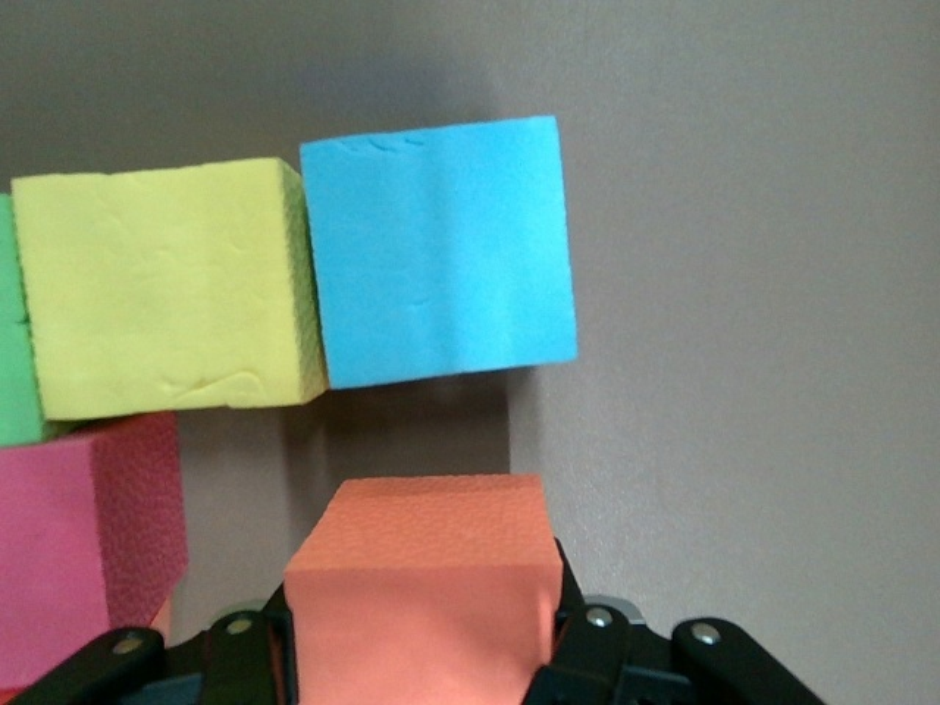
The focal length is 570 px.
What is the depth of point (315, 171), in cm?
13.4
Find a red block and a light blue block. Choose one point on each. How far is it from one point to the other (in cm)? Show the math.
Red block: pixel (88, 514), depth ≈ 13.8 cm
Light blue block: pixel (439, 250), depth ≈ 13.5 cm
Difference in the image plane ≈ 10.7 cm
Depth difference = 13.8 − 13.5 = 0.3 cm
Distance = √(difference in the image plane² + depth difference²) = √(10.7² + 0.3²) = 10.7 cm
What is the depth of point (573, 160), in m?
0.193
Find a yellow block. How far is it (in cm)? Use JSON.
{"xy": [166, 287], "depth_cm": 13.4}
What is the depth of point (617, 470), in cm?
20.2
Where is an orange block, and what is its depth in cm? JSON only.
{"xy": [423, 589], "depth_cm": 11.7}
